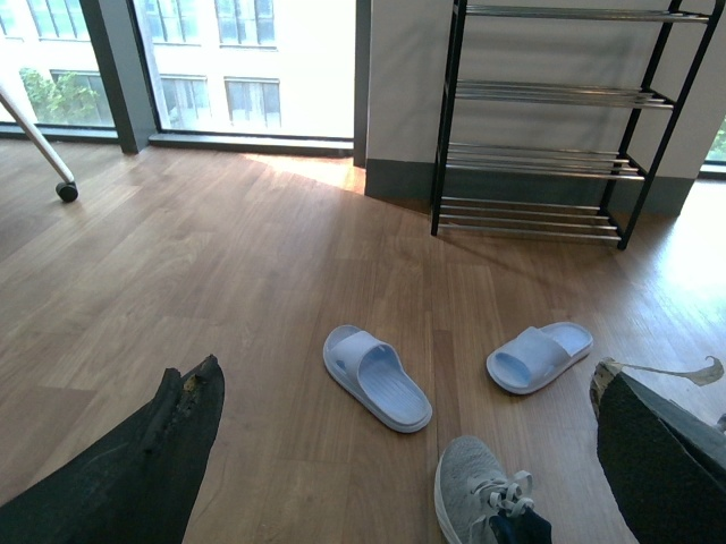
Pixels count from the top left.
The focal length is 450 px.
The slipper near column 366, row 367: how wide? Answer: roughly 3.8 inches
Is it the grey sneaker or the black caster that's farther from the camera? Answer: the black caster
what's the real distance the grey sneaker near column 474, row 492 to the slipper near column 366, row 367 Answer: roughly 10.5 inches
So how far away from us is the slipper near column 366, row 367 in this picture? Answer: roughly 28.6 inches
